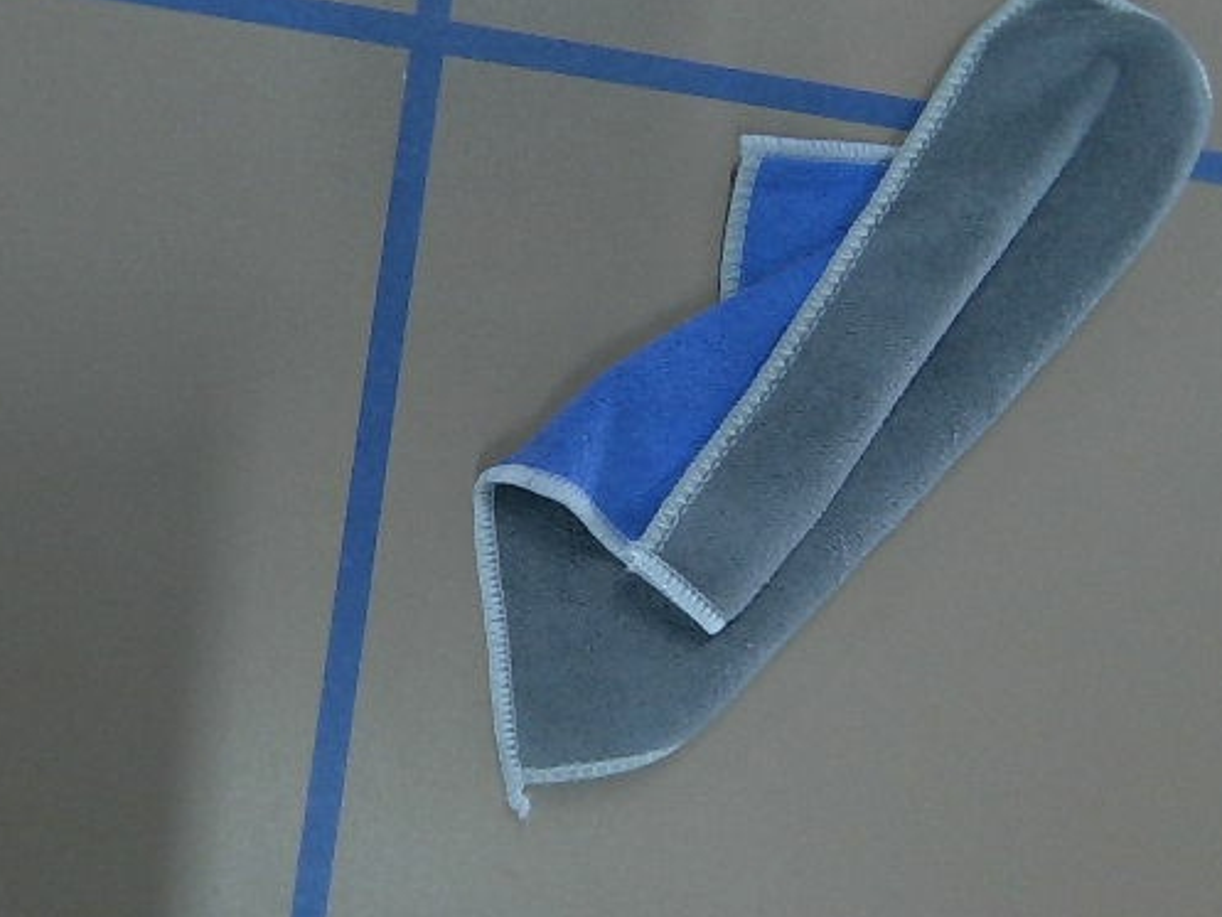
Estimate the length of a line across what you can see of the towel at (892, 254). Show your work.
Physical size: about 28.9 cm
Endpoints: (490, 685), (1128, 3)
Apparent size = sqrt((1128 - 490)^2 + (685 - 3)^2) = 934 px
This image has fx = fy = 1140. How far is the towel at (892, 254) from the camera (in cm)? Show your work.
Depth = focal length * physical size / apparent size = 1140 * 28.9 / 934 = 35.3 cm
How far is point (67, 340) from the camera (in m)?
0.33
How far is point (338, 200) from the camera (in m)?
0.34
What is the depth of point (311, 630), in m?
0.34
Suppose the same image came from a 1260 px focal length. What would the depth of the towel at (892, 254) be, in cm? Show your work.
Depth = focal length * physical size / apparent size = 1260 * 28.9 / 934 = 39.0 cm
